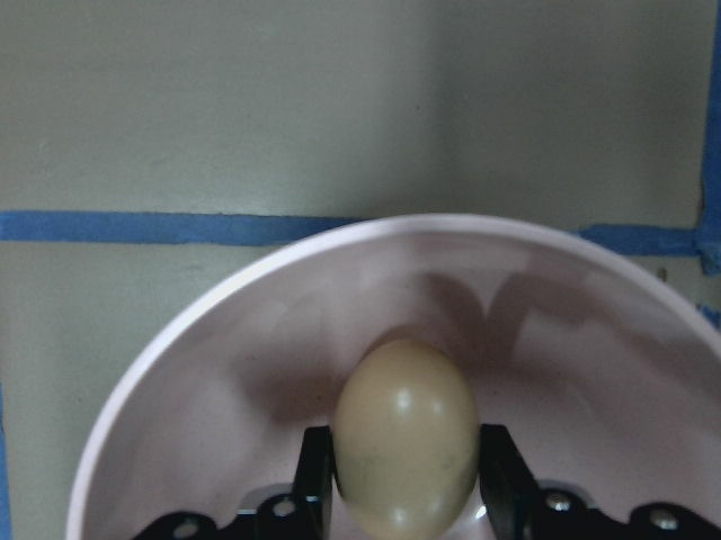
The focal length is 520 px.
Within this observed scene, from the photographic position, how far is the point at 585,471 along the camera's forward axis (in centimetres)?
15.1

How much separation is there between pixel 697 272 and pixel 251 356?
145 mm

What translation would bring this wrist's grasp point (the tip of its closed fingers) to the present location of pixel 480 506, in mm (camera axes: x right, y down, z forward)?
(25, 18, 7)

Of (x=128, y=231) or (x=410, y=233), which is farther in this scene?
(x=128, y=231)

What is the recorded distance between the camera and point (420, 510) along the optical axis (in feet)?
0.426

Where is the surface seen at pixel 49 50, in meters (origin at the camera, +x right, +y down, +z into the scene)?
(-0.095, -0.067, 0.157)

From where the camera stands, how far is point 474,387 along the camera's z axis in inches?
6.52

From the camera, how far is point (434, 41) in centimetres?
15.9

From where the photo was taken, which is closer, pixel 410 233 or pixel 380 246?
pixel 410 233

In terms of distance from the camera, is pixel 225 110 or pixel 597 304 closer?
pixel 597 304

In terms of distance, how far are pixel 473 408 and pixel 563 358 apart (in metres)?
0.030

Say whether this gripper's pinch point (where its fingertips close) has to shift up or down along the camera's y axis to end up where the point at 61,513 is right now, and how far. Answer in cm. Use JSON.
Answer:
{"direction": "down", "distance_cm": 2.5}

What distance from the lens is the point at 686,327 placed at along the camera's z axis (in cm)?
10.1

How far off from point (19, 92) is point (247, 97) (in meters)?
0.069

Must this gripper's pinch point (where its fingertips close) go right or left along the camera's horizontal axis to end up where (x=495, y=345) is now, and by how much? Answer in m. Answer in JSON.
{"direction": "right", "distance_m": 0.027}

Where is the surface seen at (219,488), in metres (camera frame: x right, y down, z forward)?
(-0.041, 0.062, 0.150)

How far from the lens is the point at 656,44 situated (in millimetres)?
160

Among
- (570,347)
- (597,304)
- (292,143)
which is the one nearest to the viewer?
(597,304)

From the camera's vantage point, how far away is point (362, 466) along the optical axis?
13.1 centimetres

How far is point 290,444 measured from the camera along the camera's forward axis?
163mm

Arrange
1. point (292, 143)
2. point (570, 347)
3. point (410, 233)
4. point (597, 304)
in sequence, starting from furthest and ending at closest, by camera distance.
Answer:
point (292, 143)
point (570, 347)
point (597, 304)
point (410, 233)

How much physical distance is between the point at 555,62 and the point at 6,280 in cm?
18.6

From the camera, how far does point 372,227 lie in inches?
3.82

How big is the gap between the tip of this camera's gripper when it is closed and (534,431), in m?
0.041

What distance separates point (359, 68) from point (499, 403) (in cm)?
11.3

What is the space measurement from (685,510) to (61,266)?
18.0 centimetres

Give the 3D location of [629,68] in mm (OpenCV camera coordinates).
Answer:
(82, -63, 161)
